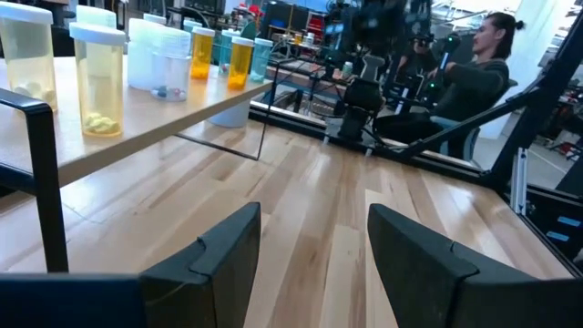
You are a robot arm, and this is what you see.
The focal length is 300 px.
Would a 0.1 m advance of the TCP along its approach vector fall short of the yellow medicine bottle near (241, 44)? yes
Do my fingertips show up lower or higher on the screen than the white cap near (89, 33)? lower
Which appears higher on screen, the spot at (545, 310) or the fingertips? the fingertips
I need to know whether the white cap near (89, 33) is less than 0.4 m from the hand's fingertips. yes
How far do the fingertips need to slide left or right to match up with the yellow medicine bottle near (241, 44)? 2.9 in to the left
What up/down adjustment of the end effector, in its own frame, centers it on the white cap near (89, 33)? 2.7 in up
